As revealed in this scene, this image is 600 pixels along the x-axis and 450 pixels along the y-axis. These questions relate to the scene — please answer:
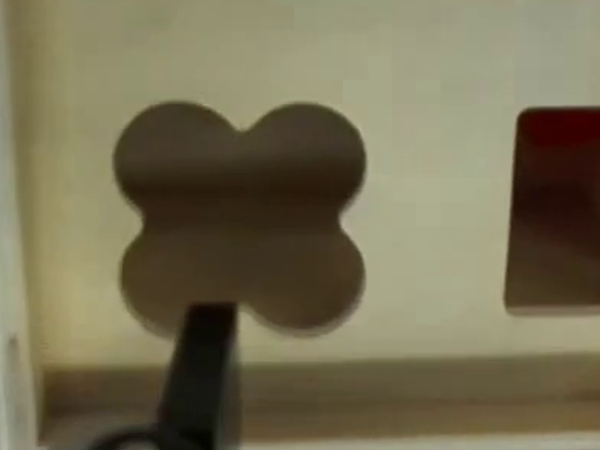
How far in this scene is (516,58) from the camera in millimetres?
170

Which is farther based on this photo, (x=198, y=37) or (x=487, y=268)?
(x=487, y=268)

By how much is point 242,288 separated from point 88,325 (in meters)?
0.025

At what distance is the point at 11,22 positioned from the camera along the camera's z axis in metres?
0.155

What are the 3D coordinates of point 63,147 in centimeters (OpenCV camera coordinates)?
(-3.4, -1.1, 16.2)

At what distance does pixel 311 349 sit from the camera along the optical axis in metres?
0.181

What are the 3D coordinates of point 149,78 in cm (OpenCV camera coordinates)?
(-2.1, -2.1, 16.1)

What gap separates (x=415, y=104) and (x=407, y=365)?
0.044 m

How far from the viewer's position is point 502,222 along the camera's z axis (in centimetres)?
17.8

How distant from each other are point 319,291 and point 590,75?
55 mm

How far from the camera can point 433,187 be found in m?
0.174

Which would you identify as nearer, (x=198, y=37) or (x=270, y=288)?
(x=198, y=37)

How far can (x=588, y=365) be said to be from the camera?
0.188 metres

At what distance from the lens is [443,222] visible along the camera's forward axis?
0.578 feet

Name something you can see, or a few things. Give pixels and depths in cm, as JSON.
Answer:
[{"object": "top panel", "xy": [410, 52], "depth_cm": 16.6}]

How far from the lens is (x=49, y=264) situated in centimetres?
16.8
